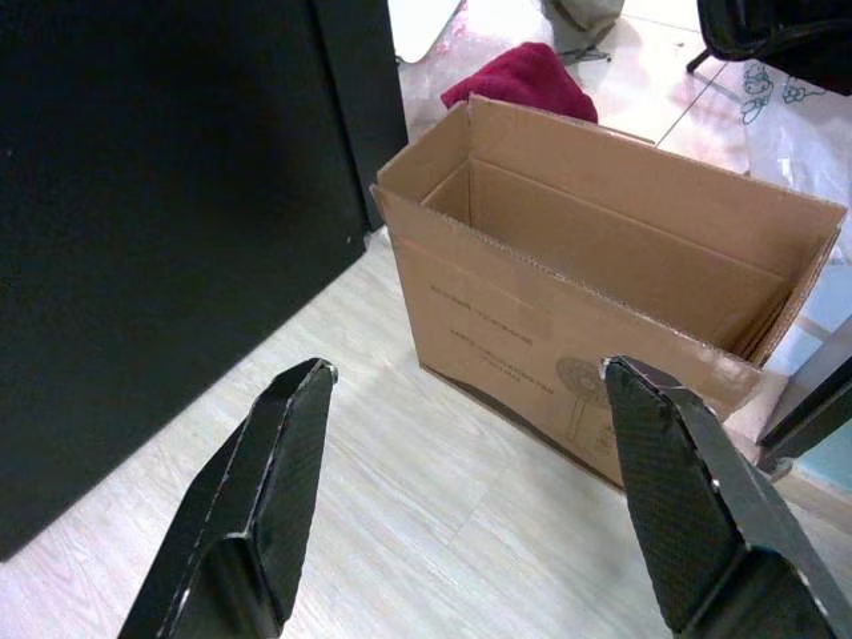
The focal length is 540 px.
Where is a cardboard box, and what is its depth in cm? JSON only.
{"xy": [598, 294], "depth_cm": 46.2}
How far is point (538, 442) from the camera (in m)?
0.785
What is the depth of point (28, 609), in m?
0.712
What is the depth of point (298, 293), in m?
0.956
